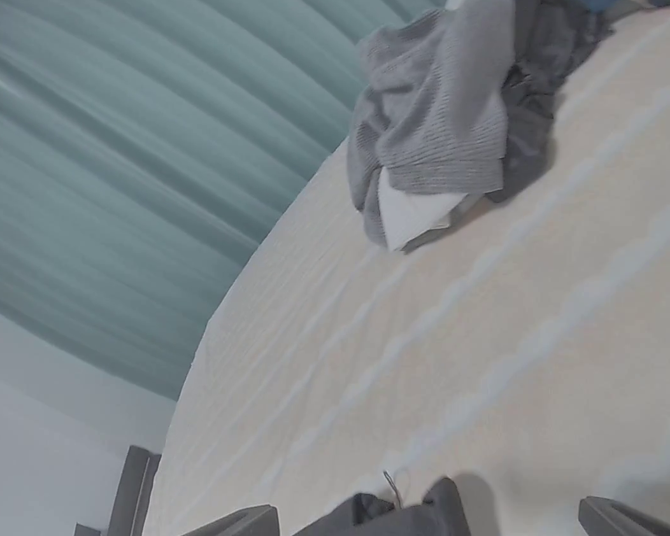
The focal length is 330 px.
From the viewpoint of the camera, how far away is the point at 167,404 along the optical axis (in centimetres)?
240.5

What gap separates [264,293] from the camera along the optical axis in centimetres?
74.2

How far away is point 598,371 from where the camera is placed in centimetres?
9.9

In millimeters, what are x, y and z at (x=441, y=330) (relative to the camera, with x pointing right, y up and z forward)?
(65, -38, 196)

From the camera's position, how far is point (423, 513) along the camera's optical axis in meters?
0.12

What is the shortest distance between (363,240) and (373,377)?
20.3cm

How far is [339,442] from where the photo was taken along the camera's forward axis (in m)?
0.22

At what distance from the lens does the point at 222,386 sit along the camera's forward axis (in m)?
0.65

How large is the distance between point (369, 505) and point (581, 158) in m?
0.25

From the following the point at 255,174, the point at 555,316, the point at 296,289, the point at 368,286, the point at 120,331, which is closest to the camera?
the point at 555,316

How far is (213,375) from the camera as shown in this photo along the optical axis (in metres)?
0.80

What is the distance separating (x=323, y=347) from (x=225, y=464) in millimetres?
255

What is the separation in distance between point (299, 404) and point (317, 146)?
135.3 cm

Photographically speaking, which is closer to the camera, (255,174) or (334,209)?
(334,209)

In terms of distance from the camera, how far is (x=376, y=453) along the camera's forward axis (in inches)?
7.13

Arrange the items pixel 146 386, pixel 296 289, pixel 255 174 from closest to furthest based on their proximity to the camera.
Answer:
pixel 296 289 < pixel 255 174 < pixel 146 386

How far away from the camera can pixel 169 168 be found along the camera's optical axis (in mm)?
1543

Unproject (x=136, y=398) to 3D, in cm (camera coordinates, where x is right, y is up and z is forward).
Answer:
(-156.4, -89.8, 229.7)

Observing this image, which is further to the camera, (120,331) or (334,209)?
(120,331)

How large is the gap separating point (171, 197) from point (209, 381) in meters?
1.13

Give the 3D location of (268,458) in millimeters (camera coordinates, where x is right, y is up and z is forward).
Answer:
(-77, -189, 307)

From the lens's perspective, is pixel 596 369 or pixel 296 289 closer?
pixel 596 369

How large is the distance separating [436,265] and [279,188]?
1.44m
